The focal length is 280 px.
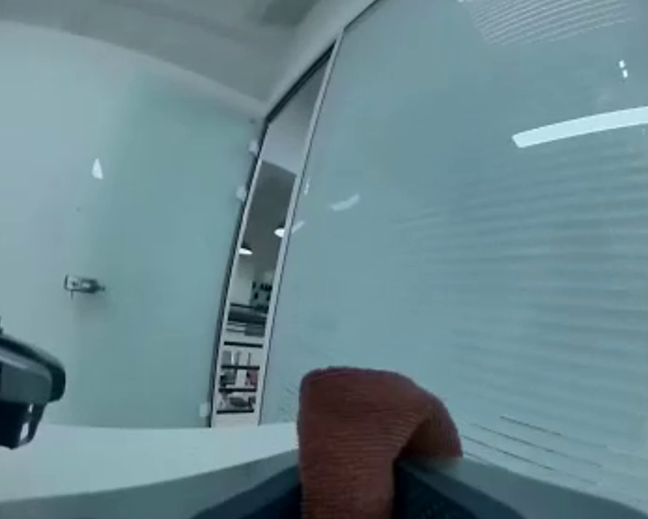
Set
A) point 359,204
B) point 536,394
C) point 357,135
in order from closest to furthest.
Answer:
point 536,394
point 359,204
point 357,135

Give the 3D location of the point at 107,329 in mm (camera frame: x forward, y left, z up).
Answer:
(1375, 1230, -348)

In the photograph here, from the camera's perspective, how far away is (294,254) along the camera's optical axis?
3.095 feet

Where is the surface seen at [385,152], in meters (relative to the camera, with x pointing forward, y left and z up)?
(0.665, -0.144, 0.265)

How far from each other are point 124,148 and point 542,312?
80.75 inches

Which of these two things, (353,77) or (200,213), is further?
(200,213)

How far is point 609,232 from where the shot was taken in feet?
0.778

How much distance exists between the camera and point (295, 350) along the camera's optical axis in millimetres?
776

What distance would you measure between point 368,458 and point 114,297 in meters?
1.813

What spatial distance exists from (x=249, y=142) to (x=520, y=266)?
2026mm

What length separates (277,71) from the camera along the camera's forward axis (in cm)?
181.2

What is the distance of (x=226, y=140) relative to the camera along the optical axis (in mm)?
1898

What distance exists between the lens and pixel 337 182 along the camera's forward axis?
832mm

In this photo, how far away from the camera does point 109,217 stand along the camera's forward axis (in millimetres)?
1447

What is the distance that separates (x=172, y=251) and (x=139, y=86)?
1.091 meters

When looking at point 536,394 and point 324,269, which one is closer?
point 536,394

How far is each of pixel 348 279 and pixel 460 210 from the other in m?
0.305

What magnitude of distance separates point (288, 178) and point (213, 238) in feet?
3.414

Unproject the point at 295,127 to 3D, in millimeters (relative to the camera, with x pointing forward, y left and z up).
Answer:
(2037, 217, 971)

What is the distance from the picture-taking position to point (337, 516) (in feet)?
0.191

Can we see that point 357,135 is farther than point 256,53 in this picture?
No

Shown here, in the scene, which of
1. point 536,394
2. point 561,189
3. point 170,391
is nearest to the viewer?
point 536,394

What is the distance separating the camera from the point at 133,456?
1.115 ft
